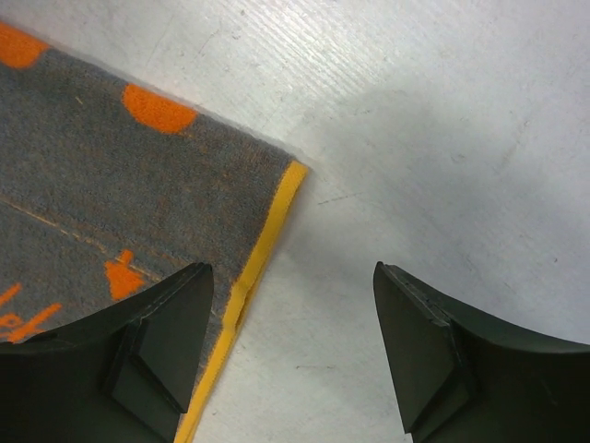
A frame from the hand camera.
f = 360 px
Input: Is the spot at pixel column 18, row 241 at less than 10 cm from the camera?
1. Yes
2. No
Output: 2
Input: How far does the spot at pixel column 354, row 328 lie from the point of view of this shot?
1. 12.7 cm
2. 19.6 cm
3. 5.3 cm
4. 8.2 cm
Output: 2
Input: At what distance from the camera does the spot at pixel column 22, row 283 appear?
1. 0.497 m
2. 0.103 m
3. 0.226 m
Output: 3
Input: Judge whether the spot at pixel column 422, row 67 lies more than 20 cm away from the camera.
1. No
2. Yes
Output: 1
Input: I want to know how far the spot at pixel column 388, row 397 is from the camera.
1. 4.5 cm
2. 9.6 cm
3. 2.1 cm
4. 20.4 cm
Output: 4
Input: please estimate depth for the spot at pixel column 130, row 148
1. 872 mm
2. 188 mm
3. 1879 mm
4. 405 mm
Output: 2
